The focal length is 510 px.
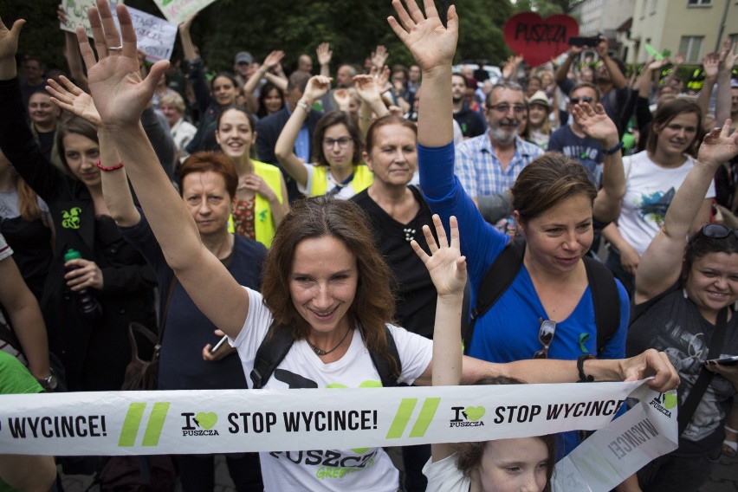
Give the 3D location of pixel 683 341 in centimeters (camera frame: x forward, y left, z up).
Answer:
(229, -141, -43)

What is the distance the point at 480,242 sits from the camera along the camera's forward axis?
82.6 inches

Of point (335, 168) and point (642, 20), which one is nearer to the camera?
point (335, 168)

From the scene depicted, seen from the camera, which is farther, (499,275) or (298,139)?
(298,139)

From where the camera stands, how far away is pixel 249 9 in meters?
17.9

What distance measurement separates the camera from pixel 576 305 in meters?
2.00

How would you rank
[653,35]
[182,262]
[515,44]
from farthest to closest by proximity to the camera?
[515,44] > [653,35] > [182,262]

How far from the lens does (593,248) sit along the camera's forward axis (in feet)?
14.9

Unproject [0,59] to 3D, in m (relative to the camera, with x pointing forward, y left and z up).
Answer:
(2.50, 1.79, 0.91)

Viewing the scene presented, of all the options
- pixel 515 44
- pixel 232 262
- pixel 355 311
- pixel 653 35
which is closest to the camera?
pixel 355 311

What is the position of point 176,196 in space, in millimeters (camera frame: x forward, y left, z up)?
(1559, 585, 151)

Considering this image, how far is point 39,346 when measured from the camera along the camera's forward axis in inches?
91.2

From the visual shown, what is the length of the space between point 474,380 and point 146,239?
1.49m

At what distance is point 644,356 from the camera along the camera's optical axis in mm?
1682

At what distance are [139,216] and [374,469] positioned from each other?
1.40 m

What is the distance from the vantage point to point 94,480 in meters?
2.93

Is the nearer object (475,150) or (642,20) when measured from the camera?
(475,150)

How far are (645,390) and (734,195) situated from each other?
13.6ft

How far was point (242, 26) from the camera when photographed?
17.8m

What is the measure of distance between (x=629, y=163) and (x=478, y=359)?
2.69 m

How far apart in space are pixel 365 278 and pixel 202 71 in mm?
5491

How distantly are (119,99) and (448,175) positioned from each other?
115 centimetres

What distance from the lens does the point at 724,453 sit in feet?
11.5
